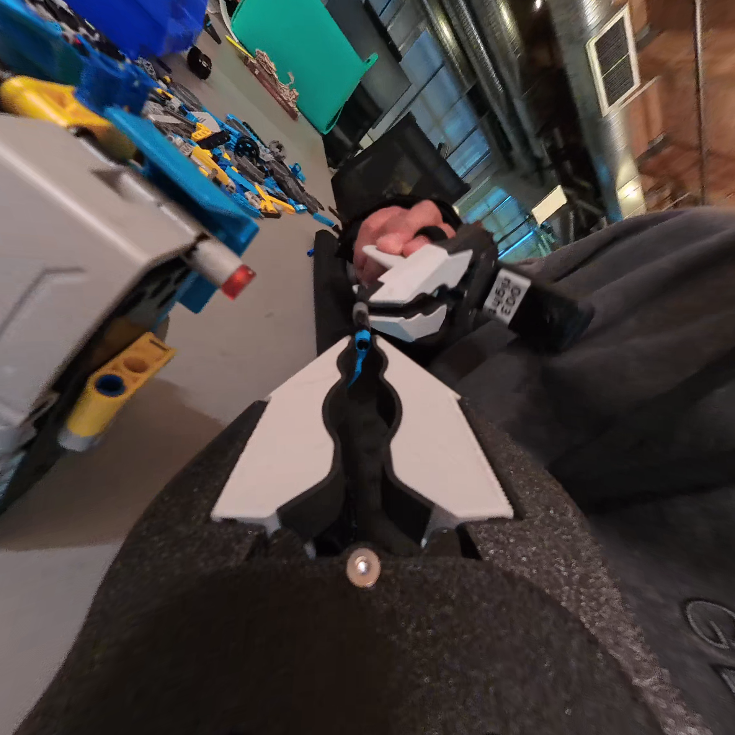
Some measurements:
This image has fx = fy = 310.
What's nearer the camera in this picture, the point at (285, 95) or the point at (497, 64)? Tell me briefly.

The point at (285, 95).

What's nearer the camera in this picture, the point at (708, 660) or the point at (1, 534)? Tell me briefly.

The point at (1, 534).

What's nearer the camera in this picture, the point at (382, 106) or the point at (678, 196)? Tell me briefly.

The point at (678, 196).

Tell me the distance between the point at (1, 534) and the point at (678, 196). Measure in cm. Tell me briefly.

Looks like 559.0cm.

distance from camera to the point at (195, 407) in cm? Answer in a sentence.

It's about 16.2cm away.

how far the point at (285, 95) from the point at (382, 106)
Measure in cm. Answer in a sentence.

My estimate is 481.3cm.

